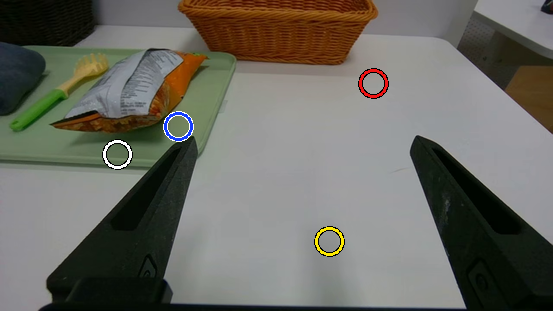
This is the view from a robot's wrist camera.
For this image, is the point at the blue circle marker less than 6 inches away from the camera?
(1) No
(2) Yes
(1)
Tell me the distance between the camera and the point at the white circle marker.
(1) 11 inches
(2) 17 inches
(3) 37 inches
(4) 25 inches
(1)
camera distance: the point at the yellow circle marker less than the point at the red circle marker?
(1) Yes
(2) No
(1)
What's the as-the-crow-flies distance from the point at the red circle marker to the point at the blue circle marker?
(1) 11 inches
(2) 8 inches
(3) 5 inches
(1)
